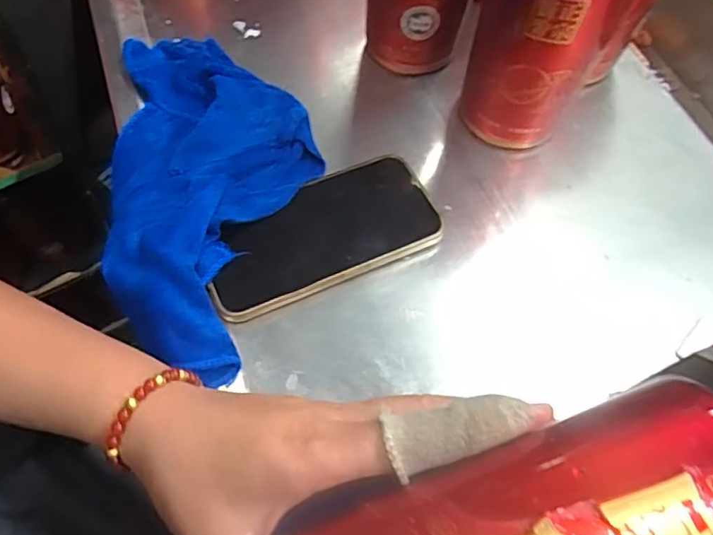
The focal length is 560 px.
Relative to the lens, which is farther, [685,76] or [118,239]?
[685,76]

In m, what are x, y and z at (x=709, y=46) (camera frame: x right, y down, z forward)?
(0.289, -0.181, 0.490)

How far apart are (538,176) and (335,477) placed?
28.7cm

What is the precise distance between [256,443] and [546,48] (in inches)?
11.06

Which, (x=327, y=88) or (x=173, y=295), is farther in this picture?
(x=327, y=88)

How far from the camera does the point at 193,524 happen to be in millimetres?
216

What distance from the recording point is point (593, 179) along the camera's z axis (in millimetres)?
419

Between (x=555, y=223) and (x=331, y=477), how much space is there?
25.7 cm

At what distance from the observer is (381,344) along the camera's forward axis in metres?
0.346

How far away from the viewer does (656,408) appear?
21.0 centimetres

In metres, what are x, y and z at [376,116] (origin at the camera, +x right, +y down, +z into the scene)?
(0.015, -0.124, 0.469)

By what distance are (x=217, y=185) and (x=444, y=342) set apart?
7.20 inches

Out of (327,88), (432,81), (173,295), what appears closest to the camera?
(173,295)

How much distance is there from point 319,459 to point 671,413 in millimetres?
128

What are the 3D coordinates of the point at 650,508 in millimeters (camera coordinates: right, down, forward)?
(88, 73, 175)

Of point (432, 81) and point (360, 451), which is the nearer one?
point (360, 451)

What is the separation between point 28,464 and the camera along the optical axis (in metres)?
0.323

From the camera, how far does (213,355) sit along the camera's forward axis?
0.327 m

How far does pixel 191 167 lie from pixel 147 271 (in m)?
0.089

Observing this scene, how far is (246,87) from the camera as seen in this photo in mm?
416

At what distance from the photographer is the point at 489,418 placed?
0.700 ft

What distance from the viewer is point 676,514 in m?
0.174

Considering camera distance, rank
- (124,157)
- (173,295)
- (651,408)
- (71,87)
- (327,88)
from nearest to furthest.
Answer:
1. (651,408)
2. (173,295)
3. (124,157)
4. (327,88)
5. (71,87)
